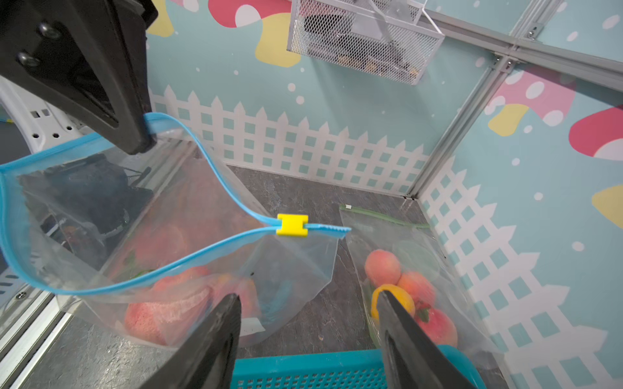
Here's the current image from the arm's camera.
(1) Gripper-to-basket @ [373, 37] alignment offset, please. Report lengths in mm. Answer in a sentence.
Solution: In its own frame, the gripper should go toward the basket @ [373, 37] by 106 mm to the right and 135 mm up.
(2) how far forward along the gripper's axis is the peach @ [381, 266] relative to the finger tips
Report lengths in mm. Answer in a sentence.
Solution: Ignoring sideways offset, the peach @ [381, 266] is ahead of the fingertips along the gripper's pointing direction by 262 mm.
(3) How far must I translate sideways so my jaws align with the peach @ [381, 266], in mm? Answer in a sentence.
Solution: The horizontal offset in the image from the tool tip to the peach @ [381, 266] is 146 mm to the right.
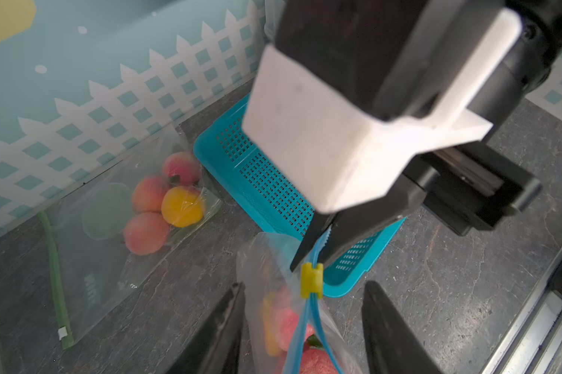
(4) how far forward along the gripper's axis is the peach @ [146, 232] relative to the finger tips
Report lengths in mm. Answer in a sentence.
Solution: Ignoring sideways offset, the peach @ [146, 232] is ahead of the fingertips along the gripper's pointing direction by 270 mm.
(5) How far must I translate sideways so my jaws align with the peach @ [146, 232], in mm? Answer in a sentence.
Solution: The horizontal offset in the image from the tool tip to the peach @ [146, 232] is 271 mm to the left.
